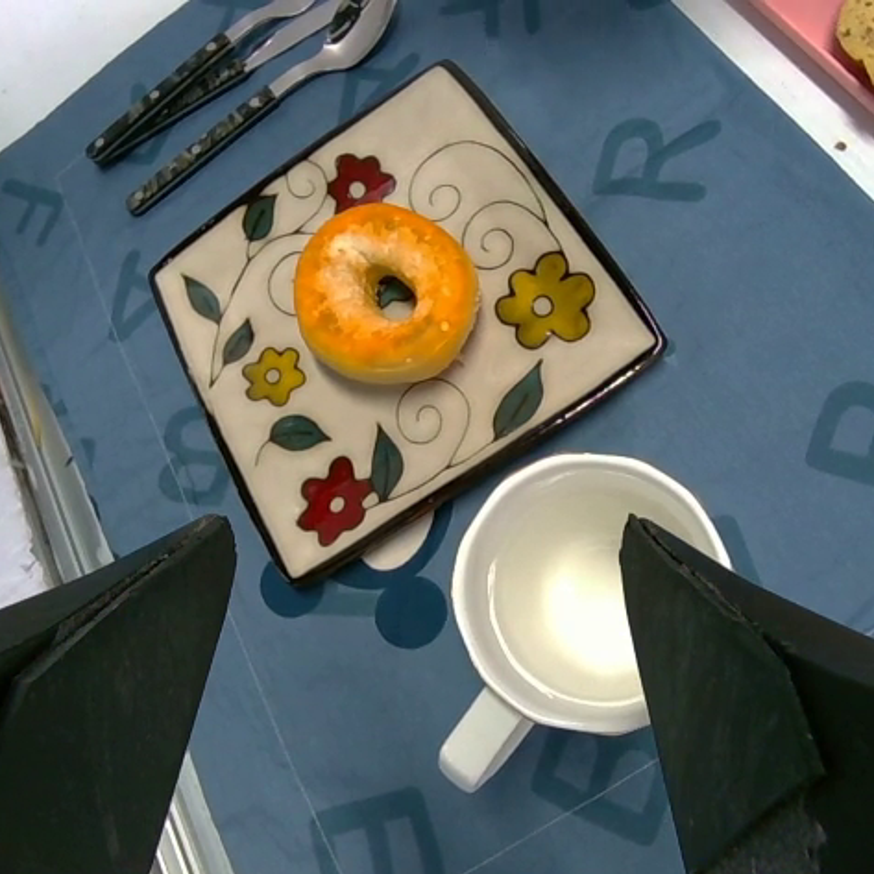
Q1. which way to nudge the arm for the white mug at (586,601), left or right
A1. Right.

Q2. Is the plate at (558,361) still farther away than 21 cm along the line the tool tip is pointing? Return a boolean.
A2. False

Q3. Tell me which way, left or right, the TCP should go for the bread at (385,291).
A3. Left.

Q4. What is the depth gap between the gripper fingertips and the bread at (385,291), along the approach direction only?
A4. Around 21.3 cm.

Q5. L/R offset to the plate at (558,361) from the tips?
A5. 5.3 cm to the right.

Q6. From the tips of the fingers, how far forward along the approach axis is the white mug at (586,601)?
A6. Around 3.7 cm.

